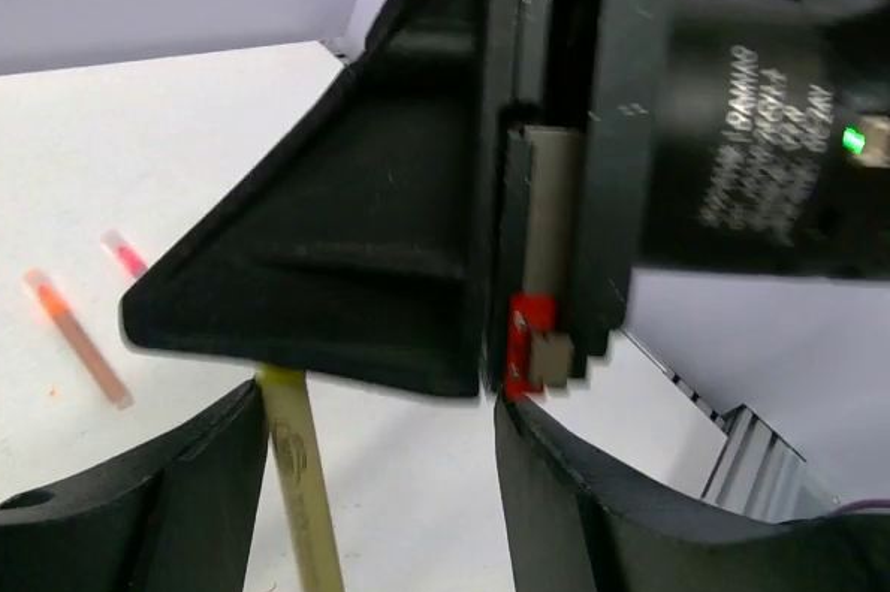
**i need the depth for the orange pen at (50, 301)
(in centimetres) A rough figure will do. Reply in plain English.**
Looks like 40 centimeters.

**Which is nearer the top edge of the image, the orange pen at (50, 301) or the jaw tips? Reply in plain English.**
The orange pen at (50, 301) is closer to the top edge than the jaw tips.

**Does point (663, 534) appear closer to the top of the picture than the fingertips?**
No.

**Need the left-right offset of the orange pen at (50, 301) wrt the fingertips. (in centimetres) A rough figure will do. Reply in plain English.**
My estimate is 25 centimeters to the left.

